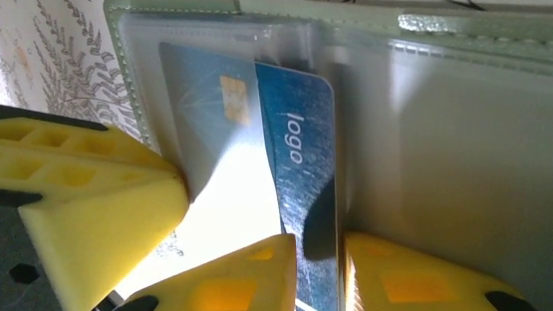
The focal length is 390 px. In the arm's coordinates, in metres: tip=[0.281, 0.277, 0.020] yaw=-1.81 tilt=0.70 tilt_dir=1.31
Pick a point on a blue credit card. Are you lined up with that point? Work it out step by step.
Blue credit card: at (292, 129)
Going straight down, the gripper lands at: (322, 249)
Offset right in the image: about -0.008 m
Offset up in the image: about 0.030 m
Image right, in the arm's axes = (cos(yaw), sin(yaw)) = (cos(-1.81), sin(-1.81)) = (-0.237, -0.972)
Image up, in the arm's axes = (-sin(yaw), cos(yaw)) = (0.972, -0.237)
Move = offset right * image right + offset up * image up = -0.008 * (-0.237, -0.972) + 0.030 * (0.972, -0.237) = (0.031, 0.001) m
Target = tip + move = (0.281, 0.277) + (0.031, 0.001) = (0.312, 0.278) m
Distance to move = sqrt(0.031^2 + 0.001^2) = 0.031 m
Lined up (within 0.02 m)? 0.031 >= 0.02, so no
